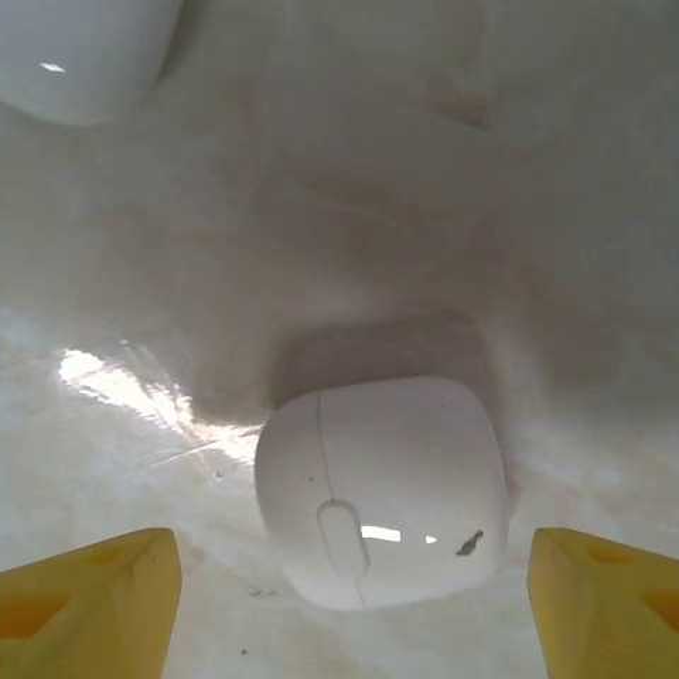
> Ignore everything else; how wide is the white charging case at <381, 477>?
0.043 m
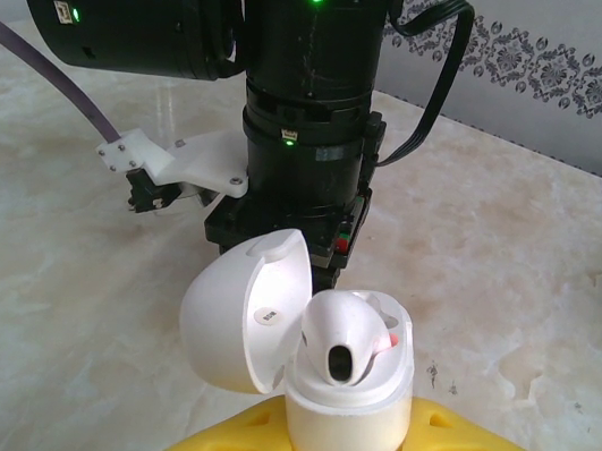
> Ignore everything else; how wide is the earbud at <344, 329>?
0.013 m
